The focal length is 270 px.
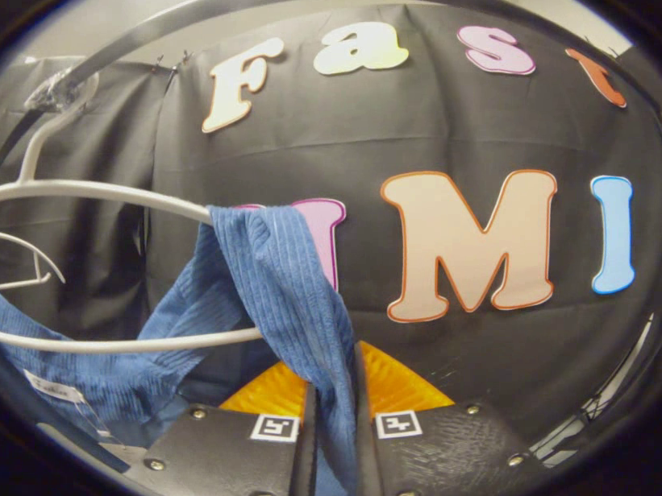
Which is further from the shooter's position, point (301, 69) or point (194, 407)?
point (301, 69)

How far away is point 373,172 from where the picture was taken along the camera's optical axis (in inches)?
17.67

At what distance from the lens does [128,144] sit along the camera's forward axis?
558 mm

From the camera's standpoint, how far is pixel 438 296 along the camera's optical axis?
433mm

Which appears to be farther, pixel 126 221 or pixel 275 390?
pixel 126 221

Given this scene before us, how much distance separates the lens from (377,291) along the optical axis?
46.8 cm

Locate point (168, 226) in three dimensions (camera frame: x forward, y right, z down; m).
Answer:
(0.637, -0.469, -0.066)

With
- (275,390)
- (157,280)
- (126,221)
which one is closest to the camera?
(275,390)

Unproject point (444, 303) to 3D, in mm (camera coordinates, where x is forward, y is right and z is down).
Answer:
(432, 208, 118)

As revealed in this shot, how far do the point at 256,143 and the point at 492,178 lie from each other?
49.6cm

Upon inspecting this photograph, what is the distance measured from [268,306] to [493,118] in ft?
1.77

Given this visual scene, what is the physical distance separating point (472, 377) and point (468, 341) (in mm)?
112

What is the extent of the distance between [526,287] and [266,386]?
0.49 metres

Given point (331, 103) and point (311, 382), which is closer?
point (311, 382)

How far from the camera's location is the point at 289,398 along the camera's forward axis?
86mm

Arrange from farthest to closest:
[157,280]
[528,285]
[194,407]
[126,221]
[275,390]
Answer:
[157,280] > [126,221] > [528,285] > [275,390] > [194,407]

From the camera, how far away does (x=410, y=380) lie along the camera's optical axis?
9.5cm

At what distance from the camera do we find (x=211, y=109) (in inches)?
22.46

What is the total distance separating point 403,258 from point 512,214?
22.4cm

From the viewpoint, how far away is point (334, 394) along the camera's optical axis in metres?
0.10

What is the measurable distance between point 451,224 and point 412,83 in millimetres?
350

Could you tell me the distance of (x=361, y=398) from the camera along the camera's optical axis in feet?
0.28

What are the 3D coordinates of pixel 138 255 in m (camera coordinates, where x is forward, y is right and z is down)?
(0.651, -0.612, 0.034)
